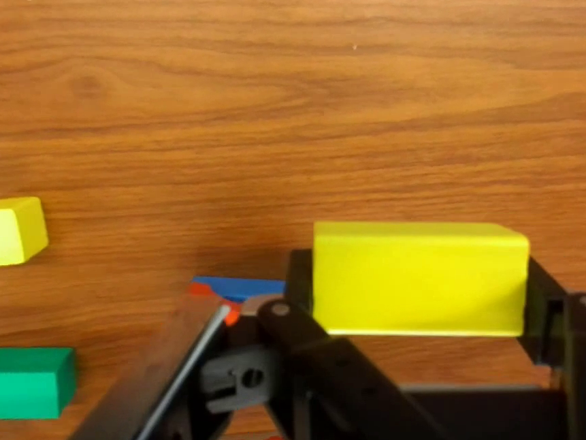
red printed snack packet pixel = No red printed snack packet in view
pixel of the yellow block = (421, 278)
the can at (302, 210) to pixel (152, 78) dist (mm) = Not in frame
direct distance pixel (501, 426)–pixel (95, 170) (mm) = 250
